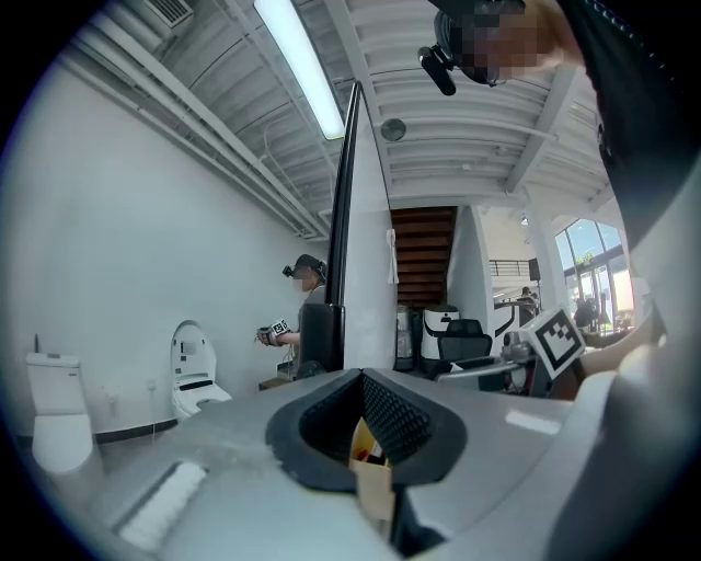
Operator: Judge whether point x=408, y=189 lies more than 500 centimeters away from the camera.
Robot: no
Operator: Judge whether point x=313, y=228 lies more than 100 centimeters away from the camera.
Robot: yes
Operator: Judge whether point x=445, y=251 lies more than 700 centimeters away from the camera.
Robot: no
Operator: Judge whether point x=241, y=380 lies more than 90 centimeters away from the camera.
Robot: yes
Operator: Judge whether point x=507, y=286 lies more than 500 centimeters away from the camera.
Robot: no
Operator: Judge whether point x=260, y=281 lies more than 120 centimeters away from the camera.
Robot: yes
